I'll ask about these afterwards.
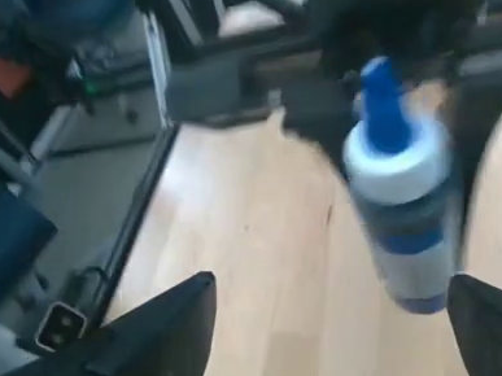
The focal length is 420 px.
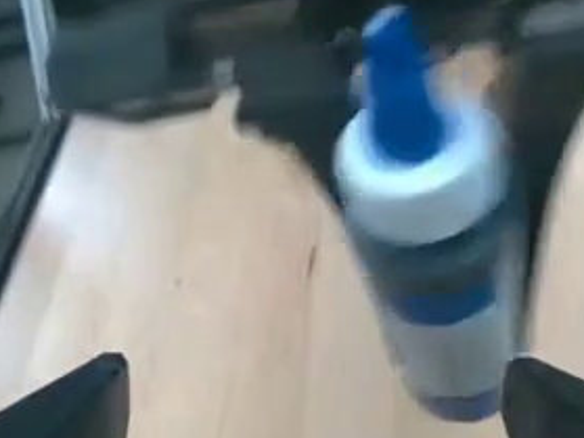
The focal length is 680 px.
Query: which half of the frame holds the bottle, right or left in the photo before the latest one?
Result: Right
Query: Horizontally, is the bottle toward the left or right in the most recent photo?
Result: Right
